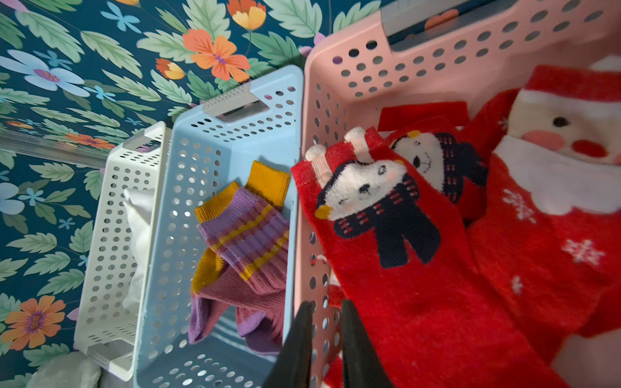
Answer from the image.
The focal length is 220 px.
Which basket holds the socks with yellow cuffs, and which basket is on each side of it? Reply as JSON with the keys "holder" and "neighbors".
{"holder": "pale blue basket", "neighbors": ["white basket", "pink basket"]}
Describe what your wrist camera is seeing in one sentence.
White, pale blue and pink perforated plastic baskets stand side by side on a dark floral-patterned surface, with purple and yellow socks in the blue one, red Christmas socks in the pink one and something white in the white one.
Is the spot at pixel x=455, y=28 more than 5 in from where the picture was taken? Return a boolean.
true
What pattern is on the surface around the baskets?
Flowers and leaves
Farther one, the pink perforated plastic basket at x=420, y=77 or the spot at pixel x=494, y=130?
the pink perforated plastic basket at x=420, y=77
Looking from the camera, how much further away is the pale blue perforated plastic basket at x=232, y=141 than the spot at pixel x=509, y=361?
8.2 in
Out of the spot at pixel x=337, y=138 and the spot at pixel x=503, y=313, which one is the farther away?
the spot at pixel x=337, y=138
